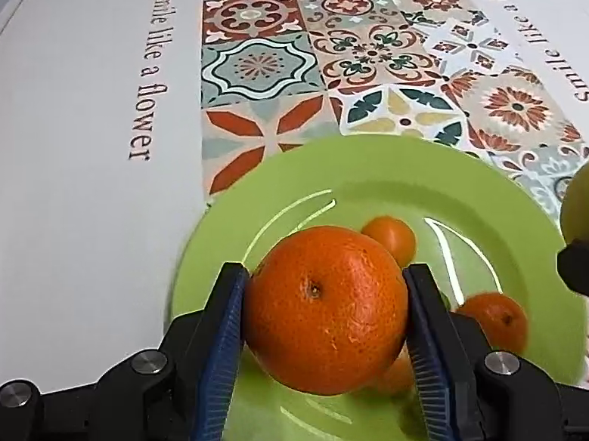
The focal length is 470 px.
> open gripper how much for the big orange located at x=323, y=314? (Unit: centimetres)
3.7
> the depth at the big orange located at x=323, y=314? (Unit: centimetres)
9.3
